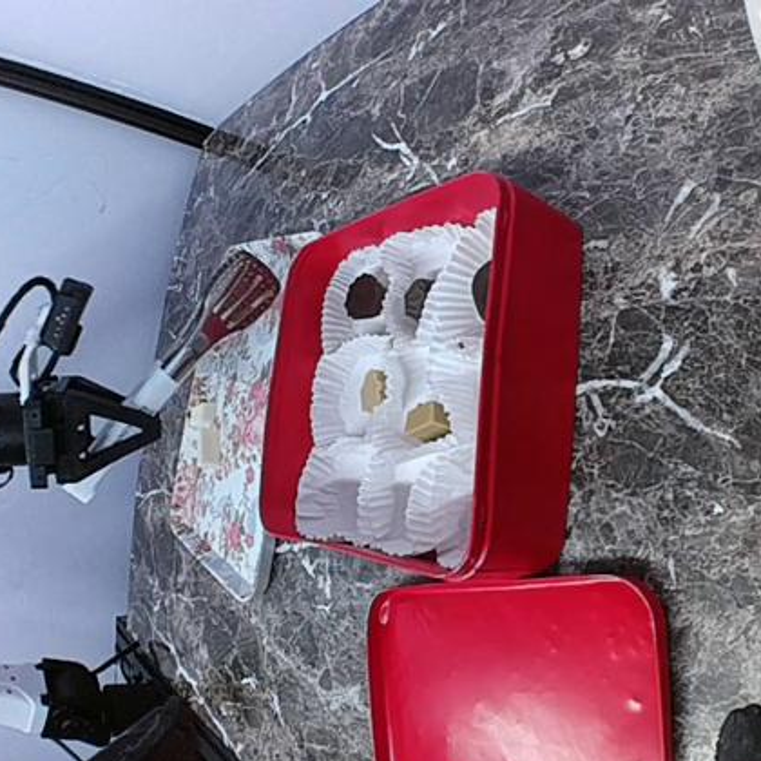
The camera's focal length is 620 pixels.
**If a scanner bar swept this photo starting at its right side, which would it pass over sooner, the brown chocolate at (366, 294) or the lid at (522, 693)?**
The lid.

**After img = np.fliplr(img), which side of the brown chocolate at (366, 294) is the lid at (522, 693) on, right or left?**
Left.

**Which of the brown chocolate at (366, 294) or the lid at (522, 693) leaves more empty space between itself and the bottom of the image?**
The brown chocolate.

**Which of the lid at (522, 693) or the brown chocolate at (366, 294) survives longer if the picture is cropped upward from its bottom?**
The brown chocolate.

